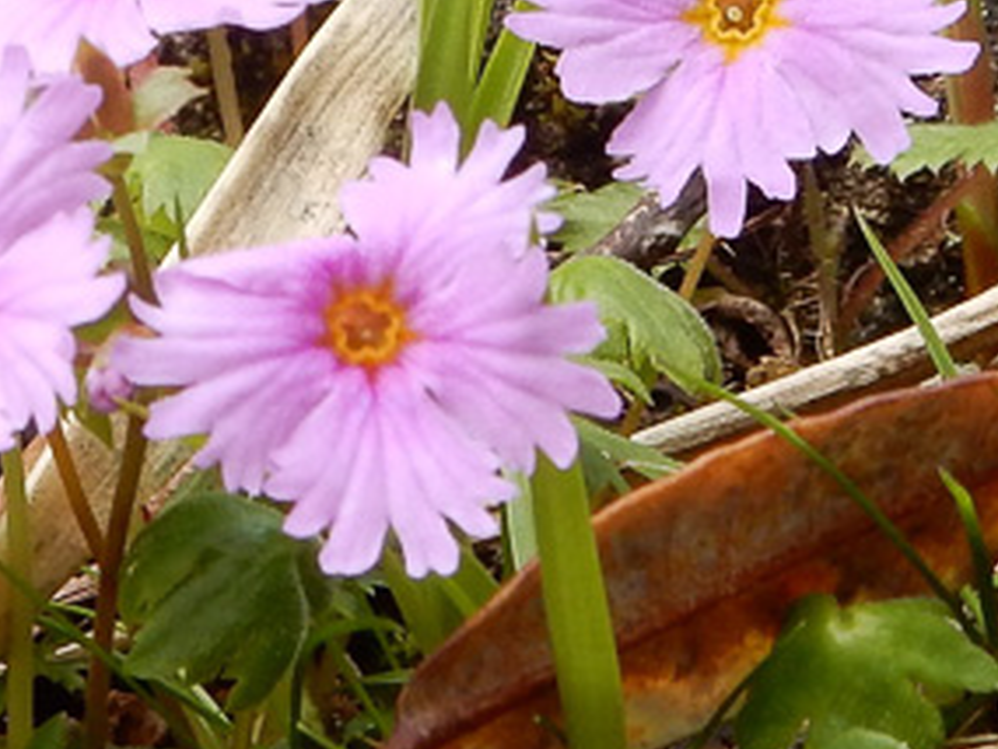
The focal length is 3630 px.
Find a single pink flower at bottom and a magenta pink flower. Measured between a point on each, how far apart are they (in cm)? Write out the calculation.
Single pink flower at bottom: at (379, 358), depth ~ 18.5 cm
Magenta pink flower: at (740, 8), depth ~ 20.4 cm
Gap across the image ~ 2.9 cm
Depth gap = 20.4 - 18.5 = 1.9 cm
Total distance = sqrt(gap across the image**2 + depth gap**2) = sqrt(2.9**2 + 1.9**2) = 3.5 cm
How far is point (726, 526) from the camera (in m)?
0.216
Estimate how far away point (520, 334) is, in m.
0.182
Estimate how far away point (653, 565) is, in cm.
21.5
